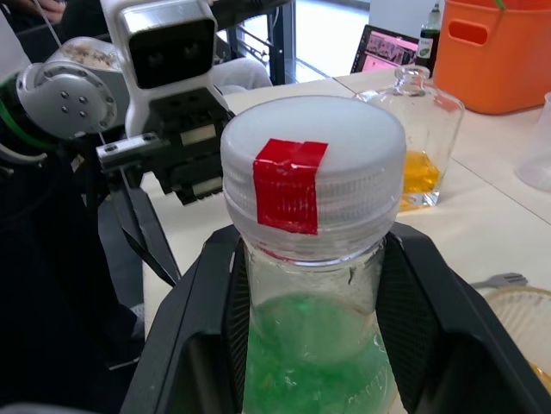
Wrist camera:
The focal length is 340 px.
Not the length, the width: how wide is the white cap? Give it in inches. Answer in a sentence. The real width of the white cap is roughly 1.4 inches.
